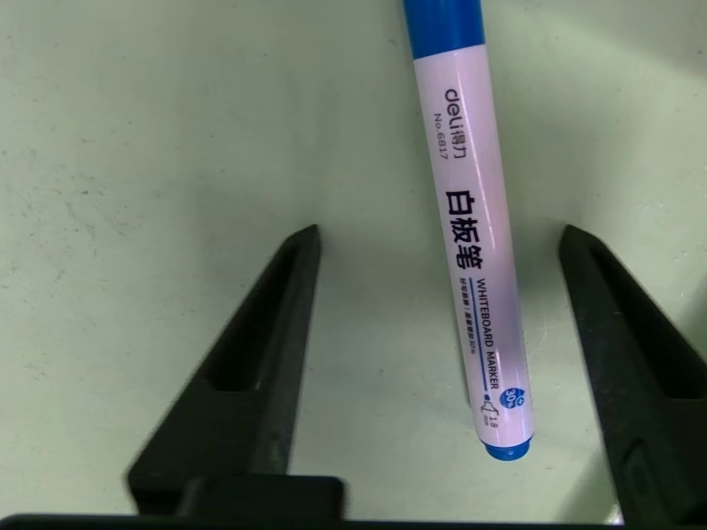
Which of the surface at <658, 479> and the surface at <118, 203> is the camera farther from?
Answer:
The surface at <118, 203>
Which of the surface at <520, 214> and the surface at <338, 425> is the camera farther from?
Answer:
The surface at <338, 425>
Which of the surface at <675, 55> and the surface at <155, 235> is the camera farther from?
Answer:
The surface at <155, 235>
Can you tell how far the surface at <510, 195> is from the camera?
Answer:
11.7 centimeters
